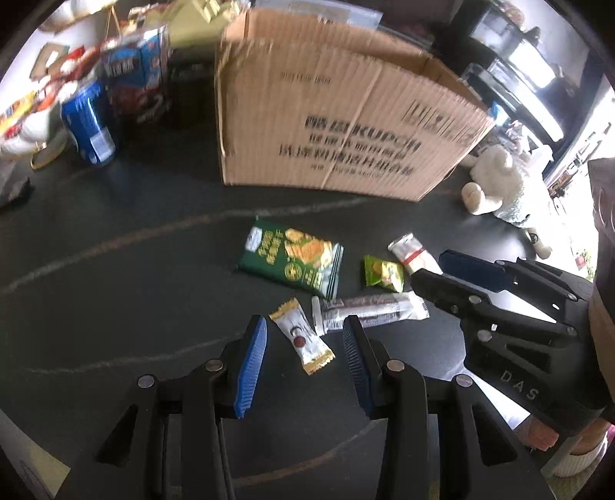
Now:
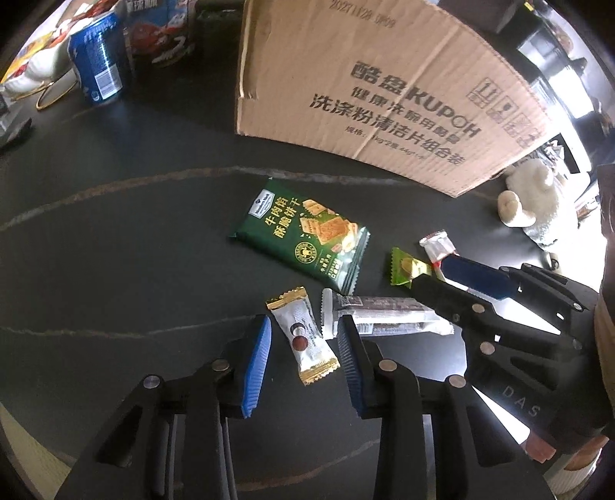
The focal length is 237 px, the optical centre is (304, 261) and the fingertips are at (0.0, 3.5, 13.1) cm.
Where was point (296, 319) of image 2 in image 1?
[294, 324]
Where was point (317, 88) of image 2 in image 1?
[281, 140]
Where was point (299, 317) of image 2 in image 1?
[295, 322]
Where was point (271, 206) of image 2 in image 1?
[261, 239]
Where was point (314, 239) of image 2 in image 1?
[298, 260]
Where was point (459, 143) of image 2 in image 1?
[406, 158]
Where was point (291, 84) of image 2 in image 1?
[260, 141]
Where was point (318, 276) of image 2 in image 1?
[306, 288]
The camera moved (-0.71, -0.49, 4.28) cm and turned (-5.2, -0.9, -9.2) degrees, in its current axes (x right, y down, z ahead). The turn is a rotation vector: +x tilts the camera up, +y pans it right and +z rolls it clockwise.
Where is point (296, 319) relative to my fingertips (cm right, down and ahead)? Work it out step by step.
Same point in image 1: (294, 324)
Lens distortion: small
With the camera's turn undone = (294, 324) rotated by (5.2, 0.9, 9.2) degrees = (290, 299)
Parallax in y = 299 - 319 = -20 px
Pixels from centre = 299 - 261 = 38 px
Depth = (focal length * move down - pixels from centre * move ahead) / parallax = (237 * (-0.49) - 38 * 4.28) / (-20) = (-116.13 - 162.64) / (-20) = -278.77 / (-20) = 13.9 cm
Right of the camera = (x - centre x) * depth / focal length = (296 - 304) * 13.9 / 237 = -0.5 cm
Down from the camera = (y - centre y) * depth / focal length = (319 - 261) * 13.9 / 237 = 3.4 cm
From the fingertips = (right, down, depth) - fingertips = (-0.5, 3.4, 13.9) - (0.0, 3.5, 13.1) = (-0.5, -0.1, 0.8) cm
Between the fingers? maybe
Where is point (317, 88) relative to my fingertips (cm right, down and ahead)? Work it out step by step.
Same point in image 1: (281, 140)
Lens distortion: too large to triangulate
Estimated depth: about 11.9 cm
Right of the camera: about 0.8 cm
Down from the camera: about -10.8 cm
From the fingertips = (right, down, depth) - fingertips = (0.8, -10.8, 11.9) - (0.0, 3.5, 13.1) = (0.8, -14.3, -1.2) cm
Between the fingers? no
